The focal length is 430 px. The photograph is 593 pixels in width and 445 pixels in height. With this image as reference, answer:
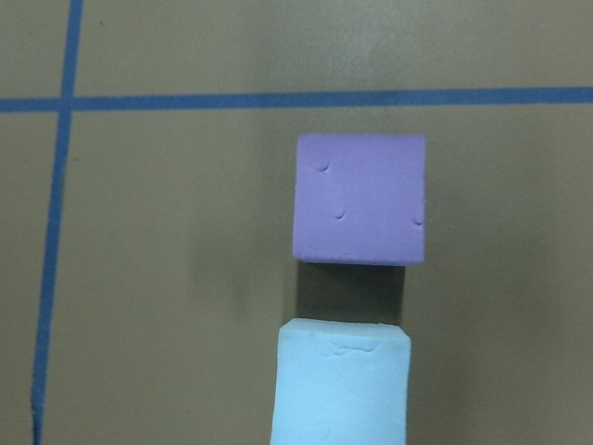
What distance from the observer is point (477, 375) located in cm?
26.6

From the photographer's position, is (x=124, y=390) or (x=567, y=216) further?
(x=124, y=390)

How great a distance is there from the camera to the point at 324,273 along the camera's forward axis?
28.8 cm

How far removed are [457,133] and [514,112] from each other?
0.129ft

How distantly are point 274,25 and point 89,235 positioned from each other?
209 mm

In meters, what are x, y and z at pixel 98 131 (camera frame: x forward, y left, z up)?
(0.328, 0.152, 0.069)

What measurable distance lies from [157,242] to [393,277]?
0.551ft

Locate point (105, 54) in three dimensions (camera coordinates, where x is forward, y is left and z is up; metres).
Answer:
(0.337, 0.151, 0.132)

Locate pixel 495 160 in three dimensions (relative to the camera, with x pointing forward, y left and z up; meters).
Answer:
(0.282, -0.131, 0.040)

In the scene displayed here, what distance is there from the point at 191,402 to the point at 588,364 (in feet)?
0.83

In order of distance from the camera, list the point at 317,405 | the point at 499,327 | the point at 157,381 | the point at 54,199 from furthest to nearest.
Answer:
1. the point at 54,199
2. the point at 157,381
3. the point at 499,327
4. the point at 317,405

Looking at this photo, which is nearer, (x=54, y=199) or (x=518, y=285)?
(x=518, y=285)

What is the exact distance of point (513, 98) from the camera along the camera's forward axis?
0.29m

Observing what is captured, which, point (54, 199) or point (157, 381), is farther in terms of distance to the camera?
point (54, 199)

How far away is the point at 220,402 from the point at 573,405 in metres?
0.22

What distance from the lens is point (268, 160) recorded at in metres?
0.30

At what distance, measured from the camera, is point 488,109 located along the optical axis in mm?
287

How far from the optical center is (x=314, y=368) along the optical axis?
21.9 cm

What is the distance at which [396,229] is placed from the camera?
22.2 cm

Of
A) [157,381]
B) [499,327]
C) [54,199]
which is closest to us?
[499,327]

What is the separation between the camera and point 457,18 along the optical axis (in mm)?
300

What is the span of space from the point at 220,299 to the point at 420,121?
184 mm

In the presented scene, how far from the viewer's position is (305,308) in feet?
0.94
